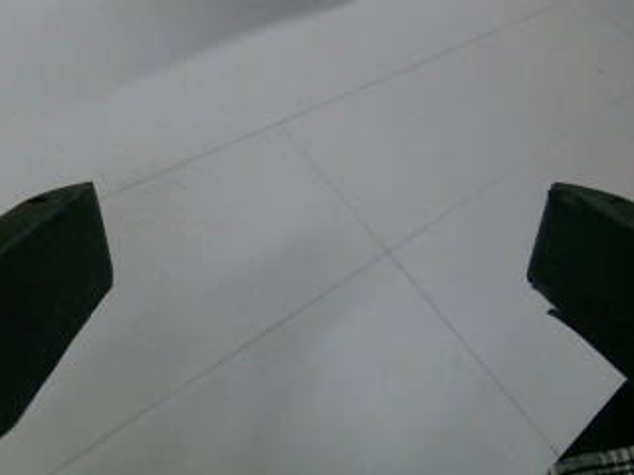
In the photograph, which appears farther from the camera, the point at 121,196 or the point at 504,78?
the point at 504,78

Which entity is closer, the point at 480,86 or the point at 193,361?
the point at 193,361

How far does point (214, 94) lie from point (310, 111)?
0.179ft

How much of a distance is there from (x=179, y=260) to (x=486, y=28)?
0.919ft

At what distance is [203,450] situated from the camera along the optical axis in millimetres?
152

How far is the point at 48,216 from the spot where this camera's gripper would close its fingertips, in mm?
58

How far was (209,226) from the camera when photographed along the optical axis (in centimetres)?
19.7

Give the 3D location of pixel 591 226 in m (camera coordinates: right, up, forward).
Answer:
(0.048, 0.002, 0.078)

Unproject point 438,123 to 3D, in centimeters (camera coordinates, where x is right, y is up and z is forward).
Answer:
(7.2, 6.8, 26.2)

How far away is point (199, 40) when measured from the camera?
10.07 inches

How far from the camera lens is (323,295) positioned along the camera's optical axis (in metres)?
0.19

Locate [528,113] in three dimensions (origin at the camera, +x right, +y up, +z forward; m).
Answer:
(0.134, 0.079, 0.282)

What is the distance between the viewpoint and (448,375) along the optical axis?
0.19 metres

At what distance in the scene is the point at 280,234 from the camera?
0.666ft

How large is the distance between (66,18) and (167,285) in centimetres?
18.3

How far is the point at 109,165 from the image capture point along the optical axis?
202 millimetres

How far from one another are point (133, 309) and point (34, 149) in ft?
0.32

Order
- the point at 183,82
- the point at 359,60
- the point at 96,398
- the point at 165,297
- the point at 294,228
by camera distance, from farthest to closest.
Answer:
1. the point at 359,60
2. the point at 183,82
3. the point at 294,228
4. the point at 165,297
5. the point at 96,398

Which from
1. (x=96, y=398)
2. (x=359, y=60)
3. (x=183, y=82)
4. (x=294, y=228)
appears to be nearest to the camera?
(x=96, y=398)

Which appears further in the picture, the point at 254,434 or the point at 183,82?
the point at 183,82

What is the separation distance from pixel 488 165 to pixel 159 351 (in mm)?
202

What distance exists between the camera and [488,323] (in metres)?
0.20

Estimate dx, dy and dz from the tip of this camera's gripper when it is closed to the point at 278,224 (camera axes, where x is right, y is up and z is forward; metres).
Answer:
(-0.016, 0.002, 0.097)

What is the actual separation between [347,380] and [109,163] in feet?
0.49

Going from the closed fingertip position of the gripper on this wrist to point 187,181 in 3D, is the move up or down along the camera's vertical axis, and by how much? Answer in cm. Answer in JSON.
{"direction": "up", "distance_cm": 2.3}

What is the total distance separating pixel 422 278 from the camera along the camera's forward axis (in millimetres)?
208

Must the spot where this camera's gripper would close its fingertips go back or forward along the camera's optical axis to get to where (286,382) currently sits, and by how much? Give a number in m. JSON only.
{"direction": "forward", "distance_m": 0.063}
